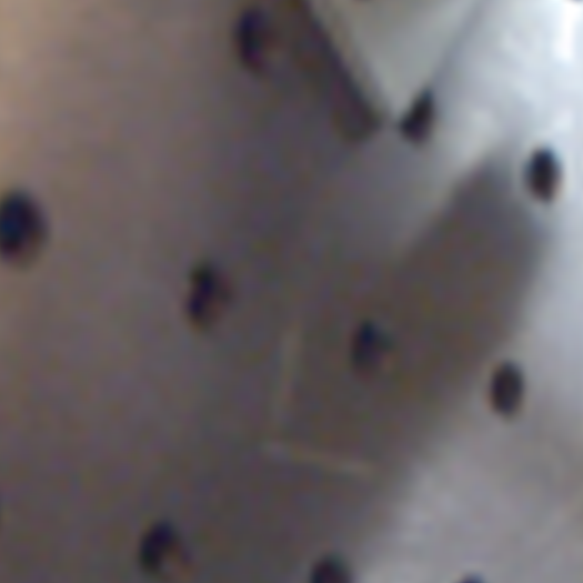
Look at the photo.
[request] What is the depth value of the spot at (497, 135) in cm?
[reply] 14.1 cm
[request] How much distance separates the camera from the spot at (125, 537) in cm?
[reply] 12.0 cm
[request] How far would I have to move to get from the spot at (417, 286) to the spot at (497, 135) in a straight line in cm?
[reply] 2.0 cm
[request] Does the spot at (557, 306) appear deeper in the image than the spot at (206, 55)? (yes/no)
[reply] yes
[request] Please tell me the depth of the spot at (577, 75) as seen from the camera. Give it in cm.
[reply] 14.8 cm
